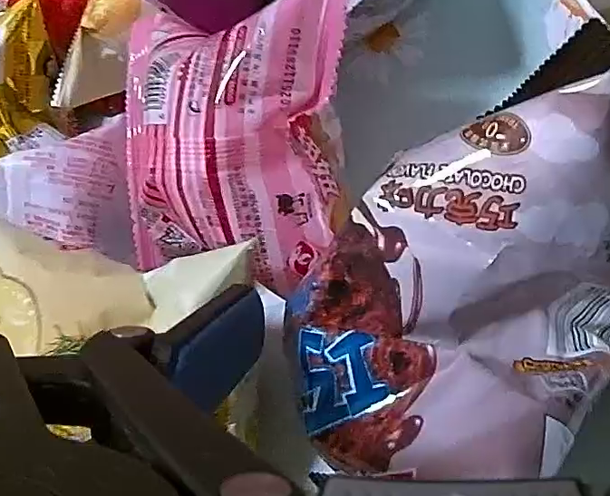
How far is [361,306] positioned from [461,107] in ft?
0.456

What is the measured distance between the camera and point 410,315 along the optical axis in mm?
115

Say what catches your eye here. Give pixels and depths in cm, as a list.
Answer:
- chocolate packet (488, 248): 11.2 cm

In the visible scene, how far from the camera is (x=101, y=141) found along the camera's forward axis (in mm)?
276

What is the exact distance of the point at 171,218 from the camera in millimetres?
218

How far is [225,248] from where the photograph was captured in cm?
20.2

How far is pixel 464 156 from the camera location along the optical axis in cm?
11.6

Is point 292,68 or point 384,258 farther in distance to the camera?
point 292,68

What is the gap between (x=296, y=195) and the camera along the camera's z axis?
0.667ft

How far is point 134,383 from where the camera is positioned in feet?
0.289

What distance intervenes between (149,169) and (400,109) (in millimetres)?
98

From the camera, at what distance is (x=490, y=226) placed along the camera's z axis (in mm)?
112

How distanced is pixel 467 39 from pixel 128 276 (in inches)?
5.95

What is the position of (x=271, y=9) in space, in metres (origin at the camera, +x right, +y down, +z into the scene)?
(-0.011, -0.069, 0.190)

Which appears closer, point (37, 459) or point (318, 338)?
point (37, 459)

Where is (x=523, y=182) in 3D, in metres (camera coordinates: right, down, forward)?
(0.037, -0.011, 0.111)

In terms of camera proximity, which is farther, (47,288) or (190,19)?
(190,19)

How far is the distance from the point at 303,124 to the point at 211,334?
0.322 ft
